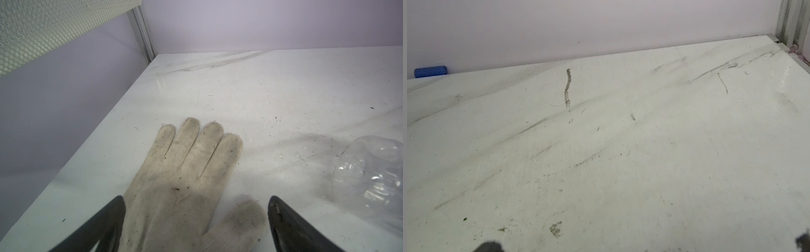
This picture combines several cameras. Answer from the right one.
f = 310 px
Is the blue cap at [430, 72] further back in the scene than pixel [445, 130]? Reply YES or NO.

YES.

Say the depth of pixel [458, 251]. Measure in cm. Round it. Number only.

23

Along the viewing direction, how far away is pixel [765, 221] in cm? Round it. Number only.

21

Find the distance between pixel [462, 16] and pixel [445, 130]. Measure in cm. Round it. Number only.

15

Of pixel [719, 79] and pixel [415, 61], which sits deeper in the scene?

pixel [415, 61]

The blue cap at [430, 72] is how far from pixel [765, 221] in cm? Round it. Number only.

42

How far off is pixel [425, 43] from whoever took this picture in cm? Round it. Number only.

41

